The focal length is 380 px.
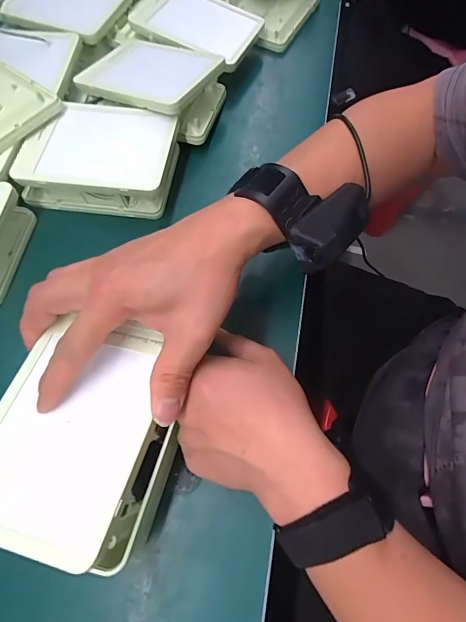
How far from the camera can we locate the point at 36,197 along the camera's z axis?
38.7 cm

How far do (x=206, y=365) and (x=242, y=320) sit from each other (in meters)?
0.137

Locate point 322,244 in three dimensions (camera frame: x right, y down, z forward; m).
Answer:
(0.055, -0.041, 0.211)

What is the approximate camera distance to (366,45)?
61.8 centimetres

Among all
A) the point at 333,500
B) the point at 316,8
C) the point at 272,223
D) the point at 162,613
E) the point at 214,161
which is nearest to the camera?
the point at 333,500

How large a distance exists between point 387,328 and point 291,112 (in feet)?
0.960

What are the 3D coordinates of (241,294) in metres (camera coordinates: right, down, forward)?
(0.014, -0.020, 0.377)

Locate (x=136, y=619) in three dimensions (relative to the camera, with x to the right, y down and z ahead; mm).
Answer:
(-58, 198, 277)

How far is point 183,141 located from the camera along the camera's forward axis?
402 mm

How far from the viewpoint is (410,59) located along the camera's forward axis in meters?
0.630

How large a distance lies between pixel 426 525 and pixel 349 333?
0.224 metres

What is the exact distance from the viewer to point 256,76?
0.455 metres

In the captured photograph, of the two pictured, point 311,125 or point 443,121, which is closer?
point 443,121

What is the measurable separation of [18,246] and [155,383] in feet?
0.749

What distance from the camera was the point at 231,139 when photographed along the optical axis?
43.4 centimetres

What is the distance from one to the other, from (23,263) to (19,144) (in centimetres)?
11.2

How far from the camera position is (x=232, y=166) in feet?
1.358

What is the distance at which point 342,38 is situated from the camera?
2.021 feet

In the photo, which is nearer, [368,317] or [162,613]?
[162,613]

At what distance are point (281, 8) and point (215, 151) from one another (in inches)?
9.30

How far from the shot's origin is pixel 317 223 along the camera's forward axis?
0.223 meters

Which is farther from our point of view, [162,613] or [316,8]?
[316,8]

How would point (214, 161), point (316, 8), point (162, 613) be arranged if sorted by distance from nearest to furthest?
point (162, 613) → point (214, 161) → point (316, 8)
